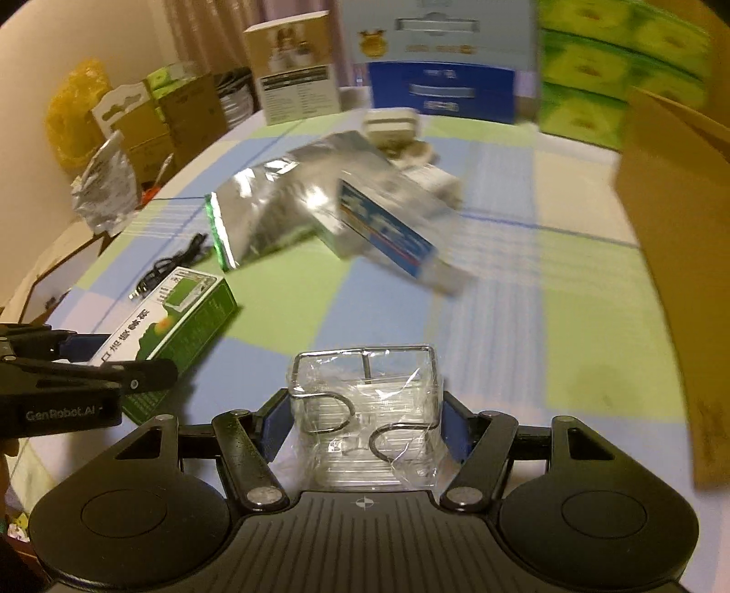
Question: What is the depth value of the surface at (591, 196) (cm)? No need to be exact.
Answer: 28 centimetres, roughly.

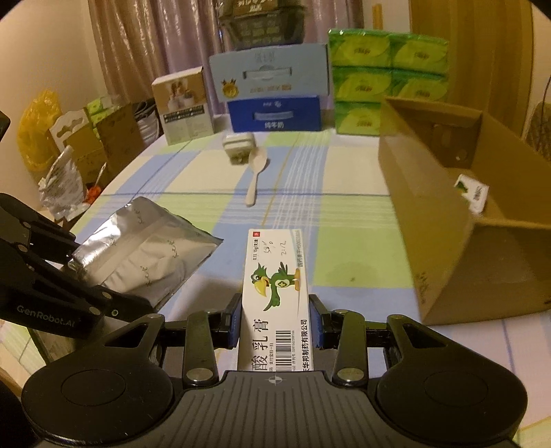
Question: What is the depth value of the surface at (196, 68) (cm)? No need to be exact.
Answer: 54 centimetres, roughly.

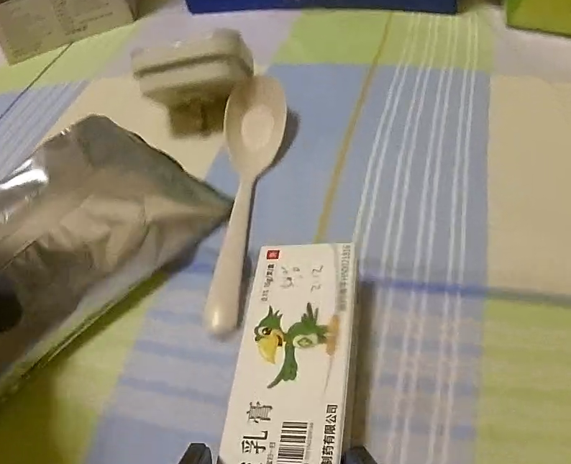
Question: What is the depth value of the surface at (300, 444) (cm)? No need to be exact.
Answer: 12 centimetres, roughly.

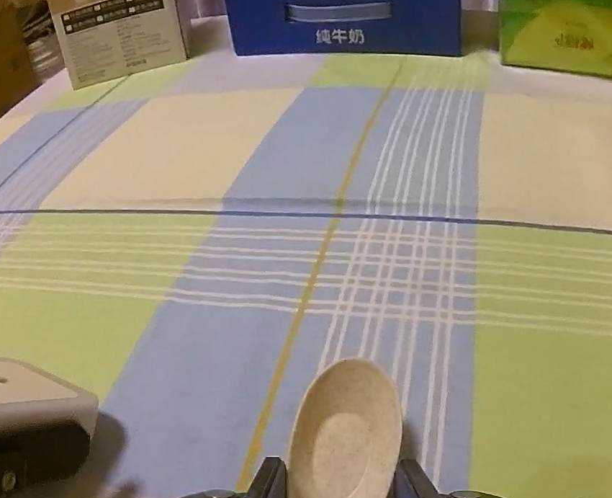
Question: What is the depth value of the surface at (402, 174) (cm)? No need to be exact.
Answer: 30 centimetres, roughly.

